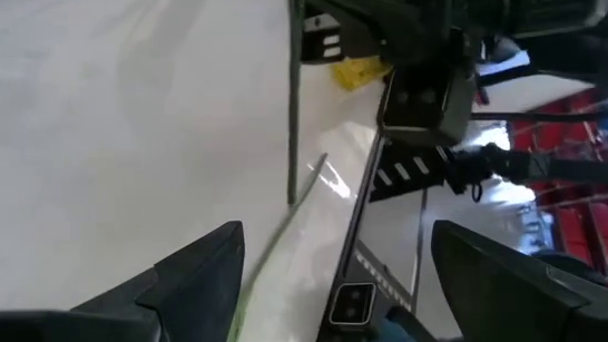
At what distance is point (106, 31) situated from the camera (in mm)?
290

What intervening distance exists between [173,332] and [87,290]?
202 millimetres

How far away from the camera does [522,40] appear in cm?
19.3

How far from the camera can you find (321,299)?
38.9cm

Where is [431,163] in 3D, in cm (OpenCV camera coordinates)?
(26.1, -1.6, 73.5)

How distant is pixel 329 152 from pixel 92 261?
31.3 centimetres

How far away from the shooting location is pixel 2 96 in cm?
22.1

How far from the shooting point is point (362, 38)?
7.72 inches

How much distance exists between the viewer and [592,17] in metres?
0.163

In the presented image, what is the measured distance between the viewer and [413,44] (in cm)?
19.6

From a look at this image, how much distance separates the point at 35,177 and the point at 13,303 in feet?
0.241

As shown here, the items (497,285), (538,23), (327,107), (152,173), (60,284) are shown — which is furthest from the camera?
(327,107)

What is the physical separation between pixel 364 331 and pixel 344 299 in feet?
0.131

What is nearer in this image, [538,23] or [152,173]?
[538,23]

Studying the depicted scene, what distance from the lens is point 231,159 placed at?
352mm

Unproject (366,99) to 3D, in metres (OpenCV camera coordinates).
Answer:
(0.105, -0.119, 0.603)

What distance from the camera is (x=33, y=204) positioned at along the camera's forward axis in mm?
216

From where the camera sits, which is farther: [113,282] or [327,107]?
[327,107]

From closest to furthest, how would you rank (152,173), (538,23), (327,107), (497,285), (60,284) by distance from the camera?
(497,285), (538,23), (60,284), (152,173), (327,107)

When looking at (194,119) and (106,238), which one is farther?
(194,119)

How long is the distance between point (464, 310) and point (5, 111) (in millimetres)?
268

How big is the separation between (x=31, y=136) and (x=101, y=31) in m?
0.108

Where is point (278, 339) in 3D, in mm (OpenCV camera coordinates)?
(-23, 155, 329)
